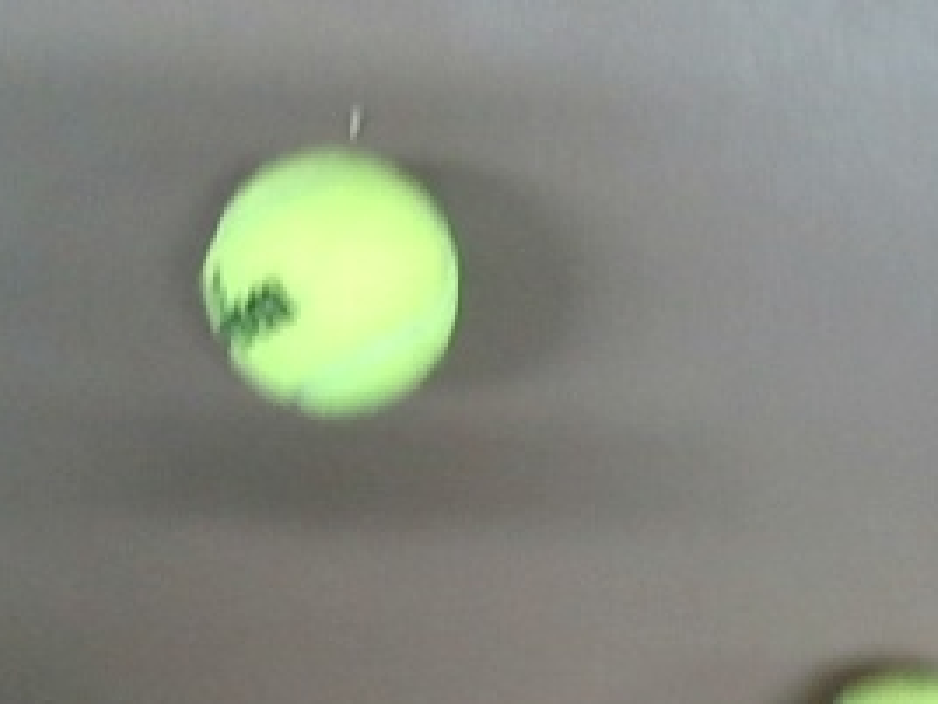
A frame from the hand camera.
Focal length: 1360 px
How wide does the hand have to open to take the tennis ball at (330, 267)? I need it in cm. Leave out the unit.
6.5
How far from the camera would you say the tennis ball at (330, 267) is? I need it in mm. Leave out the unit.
339
